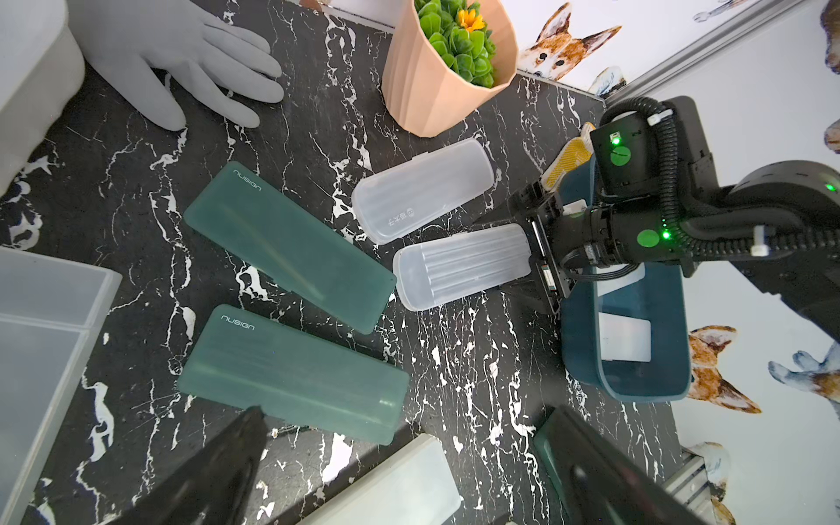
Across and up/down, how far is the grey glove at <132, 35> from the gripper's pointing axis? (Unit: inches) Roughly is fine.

You'd move 9 in to the left and 5 in up.

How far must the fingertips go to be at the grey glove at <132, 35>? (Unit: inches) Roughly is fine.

My estimate: 14 in.

